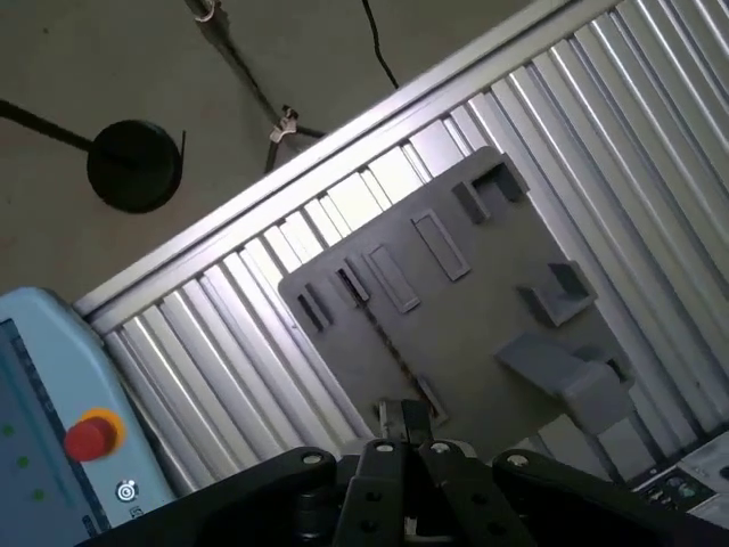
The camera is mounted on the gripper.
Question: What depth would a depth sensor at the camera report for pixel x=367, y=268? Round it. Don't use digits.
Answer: thirty-five centimetres

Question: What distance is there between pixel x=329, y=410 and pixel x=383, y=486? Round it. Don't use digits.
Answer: twenty-eight centimetres

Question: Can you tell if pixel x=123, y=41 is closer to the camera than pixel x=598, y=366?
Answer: no

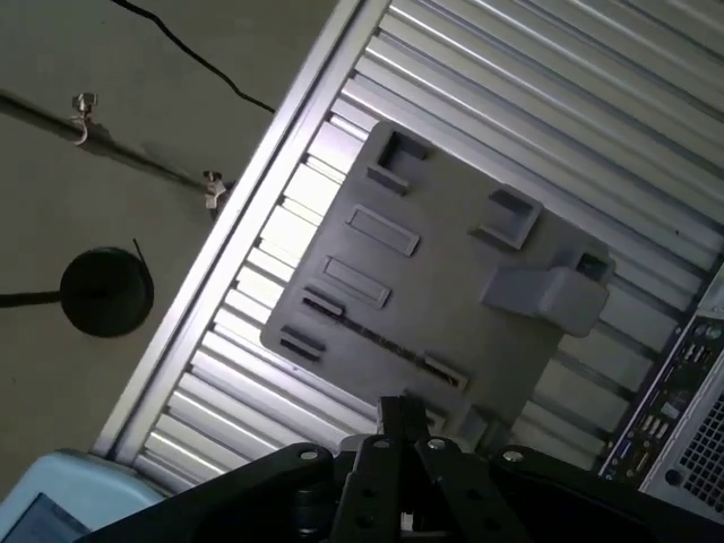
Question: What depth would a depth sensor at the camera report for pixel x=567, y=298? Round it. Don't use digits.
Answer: twenty-two centimetres

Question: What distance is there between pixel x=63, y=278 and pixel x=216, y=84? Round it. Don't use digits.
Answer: sixty-four centimetres

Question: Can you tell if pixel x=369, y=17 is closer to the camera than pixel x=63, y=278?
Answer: yes

